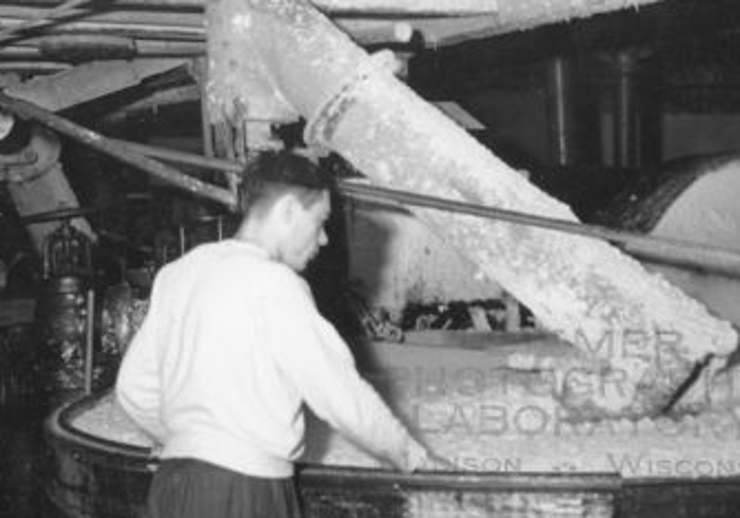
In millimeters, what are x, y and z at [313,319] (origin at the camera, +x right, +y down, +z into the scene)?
(-136, 150, 2622)

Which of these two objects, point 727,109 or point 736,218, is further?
point 727,109

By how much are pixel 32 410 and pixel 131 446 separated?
10.8ft

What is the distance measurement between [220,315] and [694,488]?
1.36 meters

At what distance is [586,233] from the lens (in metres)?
3.23

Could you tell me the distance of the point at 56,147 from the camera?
6792 millimetres

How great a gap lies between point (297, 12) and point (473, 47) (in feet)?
12.6

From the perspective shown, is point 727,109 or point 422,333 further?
point 727,109

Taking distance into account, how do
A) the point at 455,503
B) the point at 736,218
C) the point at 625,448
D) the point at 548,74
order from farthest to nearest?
the point at 548,74
the point at 736,218
the point at 625,448
the point at 455,503

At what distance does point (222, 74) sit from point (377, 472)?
5.50 ft

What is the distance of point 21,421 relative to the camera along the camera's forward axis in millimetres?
6787

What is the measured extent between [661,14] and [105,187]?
4.83m

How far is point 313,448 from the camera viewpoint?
368 cm

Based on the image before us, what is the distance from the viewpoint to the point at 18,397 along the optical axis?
6643mm

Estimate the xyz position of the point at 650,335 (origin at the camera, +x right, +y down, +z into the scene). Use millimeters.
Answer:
(905, 247, 3375)

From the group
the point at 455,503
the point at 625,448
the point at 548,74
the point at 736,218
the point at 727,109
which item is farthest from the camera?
the point at 727,109

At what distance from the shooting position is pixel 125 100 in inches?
275

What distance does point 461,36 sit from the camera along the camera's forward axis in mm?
5166

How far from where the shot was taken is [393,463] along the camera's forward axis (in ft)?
9.45

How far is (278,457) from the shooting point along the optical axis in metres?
2.66

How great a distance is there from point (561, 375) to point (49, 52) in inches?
117

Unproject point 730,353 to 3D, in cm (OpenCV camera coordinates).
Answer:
(117, 31, 337)

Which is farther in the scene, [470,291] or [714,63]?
[714,63]
